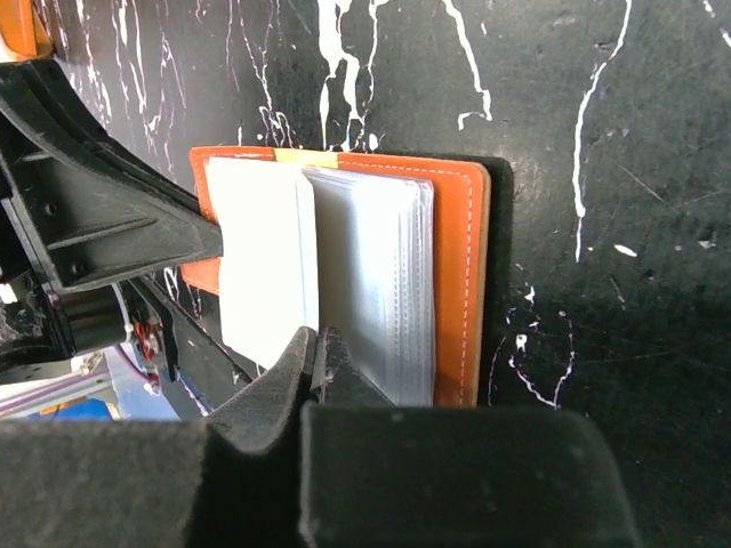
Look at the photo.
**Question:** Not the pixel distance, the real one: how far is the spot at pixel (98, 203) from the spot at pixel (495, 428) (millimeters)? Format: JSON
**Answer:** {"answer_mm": 231}

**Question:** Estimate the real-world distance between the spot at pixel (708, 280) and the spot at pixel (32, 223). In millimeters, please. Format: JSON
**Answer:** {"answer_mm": 238}

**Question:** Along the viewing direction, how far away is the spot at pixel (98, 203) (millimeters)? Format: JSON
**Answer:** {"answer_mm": 219}

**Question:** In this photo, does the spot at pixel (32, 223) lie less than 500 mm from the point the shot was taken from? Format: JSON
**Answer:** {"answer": true}

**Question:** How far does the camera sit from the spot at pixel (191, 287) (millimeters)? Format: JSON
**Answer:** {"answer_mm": 328}

